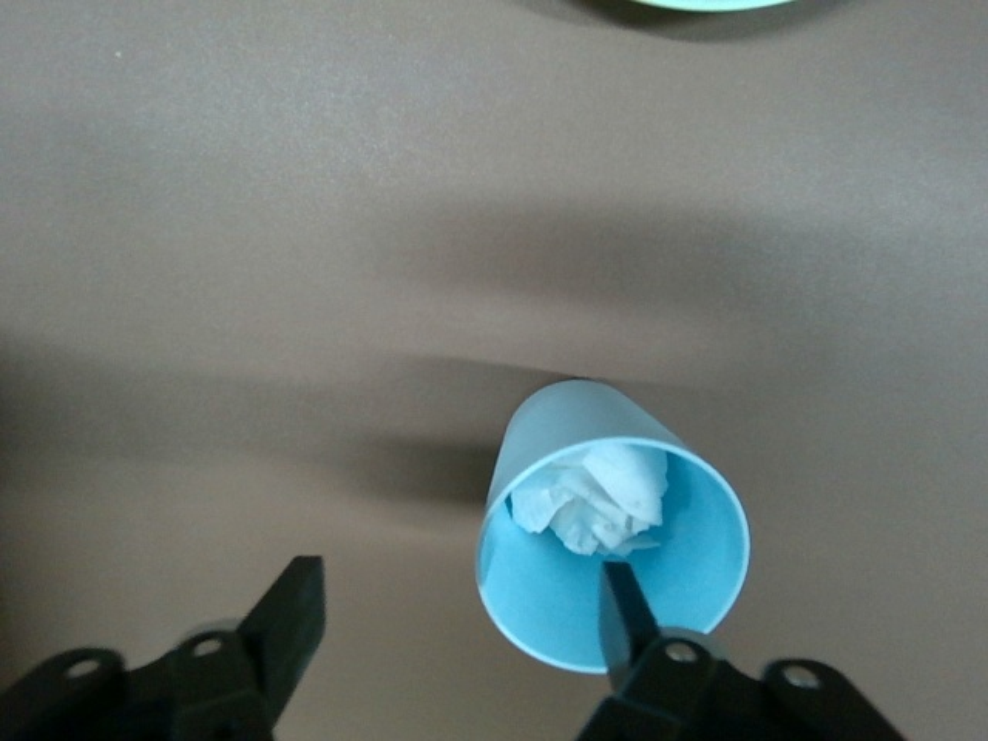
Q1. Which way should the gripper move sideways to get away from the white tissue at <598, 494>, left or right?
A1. Left

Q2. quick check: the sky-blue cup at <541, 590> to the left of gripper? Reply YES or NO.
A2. NO

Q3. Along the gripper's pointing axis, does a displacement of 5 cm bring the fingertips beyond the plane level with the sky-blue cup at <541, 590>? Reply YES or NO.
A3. YES

